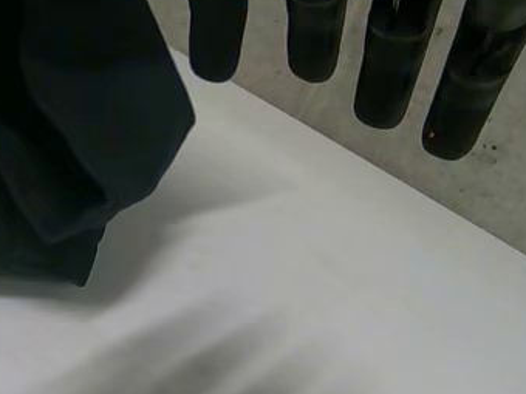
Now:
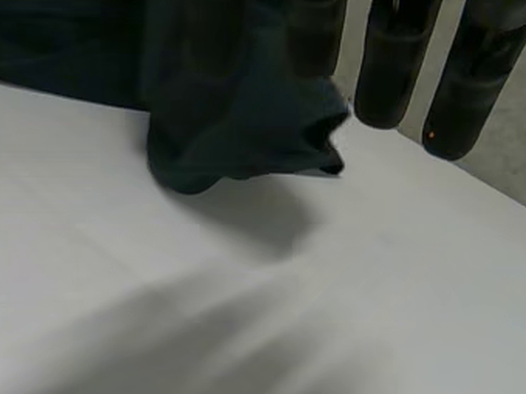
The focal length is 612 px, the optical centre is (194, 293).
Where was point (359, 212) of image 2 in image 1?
[303, 234]
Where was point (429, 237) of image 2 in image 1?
[371, 257]
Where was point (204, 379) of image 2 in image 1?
out of view
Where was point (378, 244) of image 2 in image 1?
[318, 267]
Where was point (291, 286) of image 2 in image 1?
[226, 312]
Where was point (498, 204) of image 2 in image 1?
[446, 221]
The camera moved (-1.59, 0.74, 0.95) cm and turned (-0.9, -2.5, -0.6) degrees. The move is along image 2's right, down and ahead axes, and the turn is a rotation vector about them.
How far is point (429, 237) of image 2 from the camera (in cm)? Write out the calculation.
In image 1: (371, 257)
Lens distortion: small
With the camera's turn undone = (371, 257) rotated by (0.9, 2.5, 0.6) degrees = (401, 249)
Disparity in x = 401 - 429 = -28 px
Pixels from centre = 401 - 194 = 207 px
Depth = (focal length * move right - pixels from centre * move ahead) / disparity = (612 * (-1.59) - 207 * 0.95) / (-28) = (-973.08 - 196.65) / (-28) = -1169.73 / (-28) = 41.8 cm
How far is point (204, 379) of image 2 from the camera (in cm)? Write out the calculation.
In image 1: out of view, so can't triangulate
Depth by eye ≈ 20.3 cm
